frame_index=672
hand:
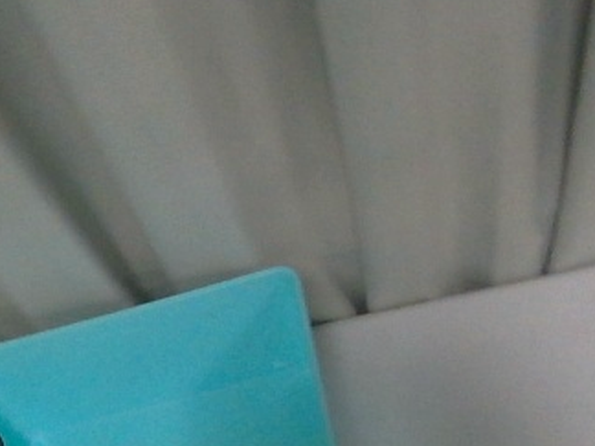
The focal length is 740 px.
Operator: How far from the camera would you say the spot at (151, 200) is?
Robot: The spot at (151, 200) sits about 41.5 cm away.
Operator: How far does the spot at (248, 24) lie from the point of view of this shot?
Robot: I'd estimate 35.4 cm.
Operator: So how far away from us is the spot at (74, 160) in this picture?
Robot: It's 40.1 cm away.
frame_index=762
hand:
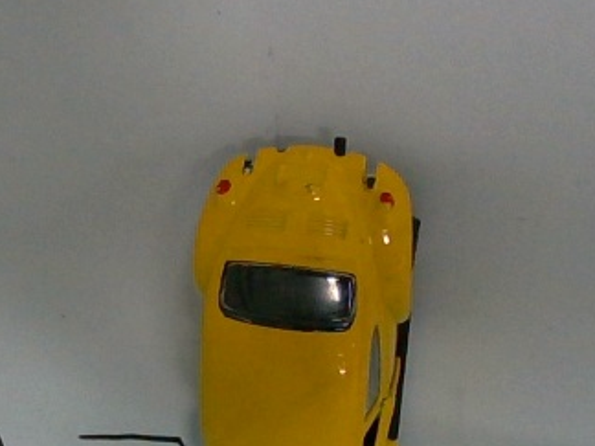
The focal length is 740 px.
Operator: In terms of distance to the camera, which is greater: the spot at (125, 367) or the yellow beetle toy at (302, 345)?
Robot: The spot at (125, 367) is farther.
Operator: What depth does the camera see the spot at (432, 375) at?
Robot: 18.1 cm or so.
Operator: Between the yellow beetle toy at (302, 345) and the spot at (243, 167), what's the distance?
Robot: ~4.0 cm
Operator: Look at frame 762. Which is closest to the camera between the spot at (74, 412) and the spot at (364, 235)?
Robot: That's the spot at (364, 235).
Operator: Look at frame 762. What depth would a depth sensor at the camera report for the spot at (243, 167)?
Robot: Roughly 15.3 cm from the viewpoint.
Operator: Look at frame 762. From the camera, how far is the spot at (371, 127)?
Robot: 15.8 cm.
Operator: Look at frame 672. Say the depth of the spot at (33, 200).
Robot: The camera is 39.1 cm from the spot at (33, 200).
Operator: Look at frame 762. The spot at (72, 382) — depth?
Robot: The camera is 20.2 cm from the spot at (72, 382).
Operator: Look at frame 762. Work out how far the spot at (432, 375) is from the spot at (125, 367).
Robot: About 8.1 cm apart.
